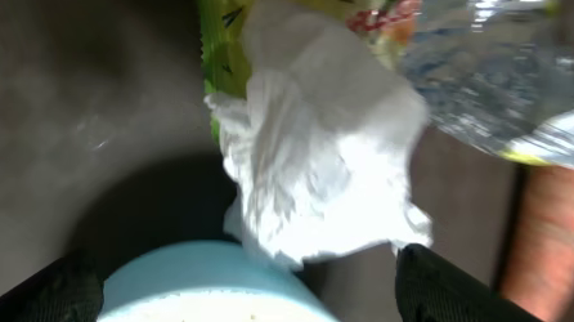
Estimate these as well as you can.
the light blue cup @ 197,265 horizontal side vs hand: left
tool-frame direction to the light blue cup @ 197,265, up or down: down
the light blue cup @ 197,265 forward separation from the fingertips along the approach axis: 2.8 cm
